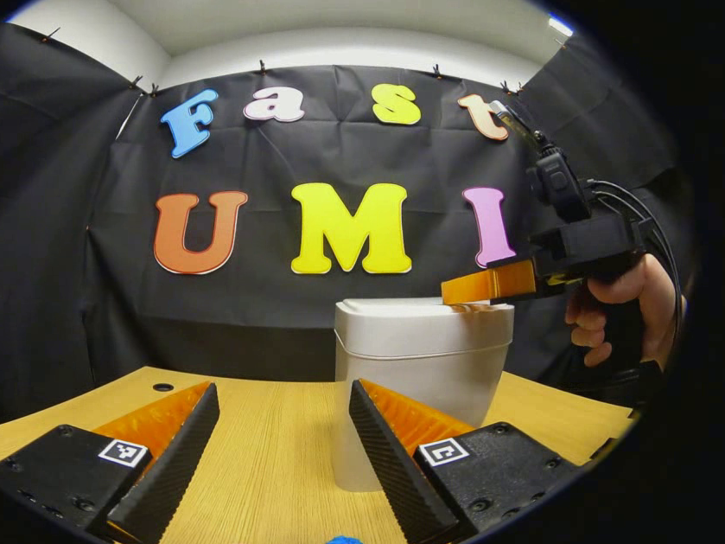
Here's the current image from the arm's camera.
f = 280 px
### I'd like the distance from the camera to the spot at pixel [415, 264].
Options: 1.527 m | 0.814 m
0.814 m

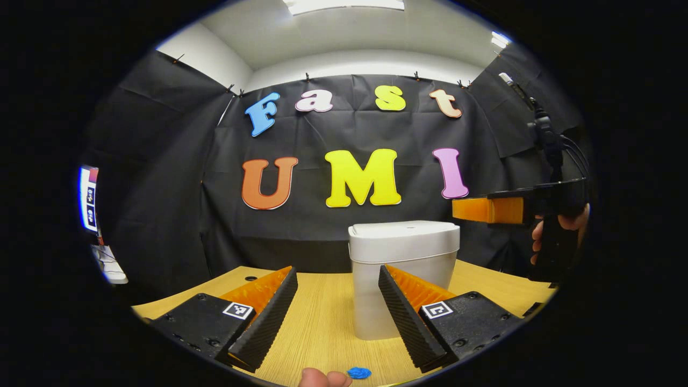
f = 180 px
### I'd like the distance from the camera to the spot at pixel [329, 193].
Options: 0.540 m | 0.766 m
0.766 m

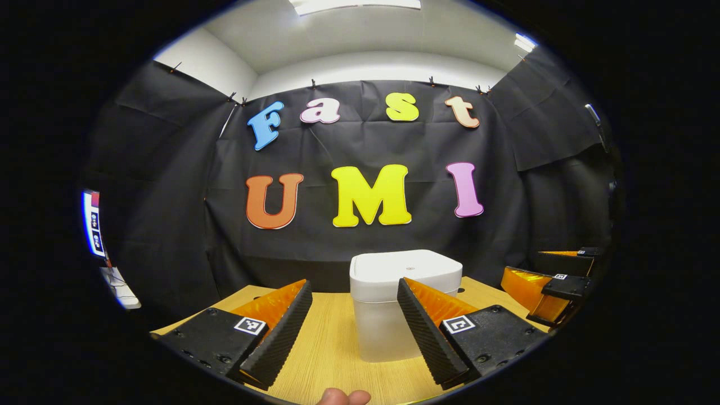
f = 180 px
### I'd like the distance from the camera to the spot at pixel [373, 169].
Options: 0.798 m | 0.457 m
0.798 m

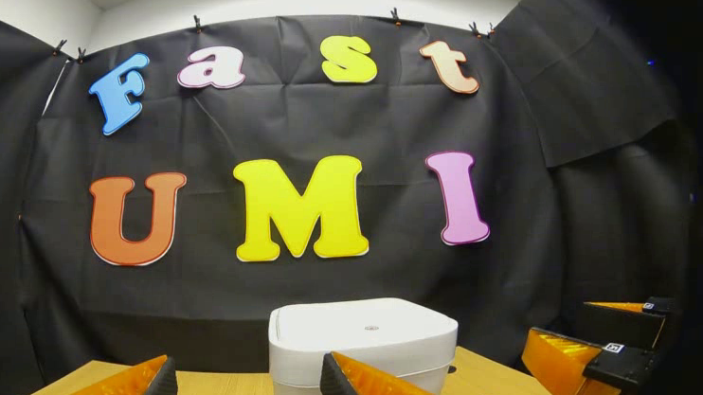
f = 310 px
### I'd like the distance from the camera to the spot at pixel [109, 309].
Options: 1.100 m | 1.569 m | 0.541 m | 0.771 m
0.541 m

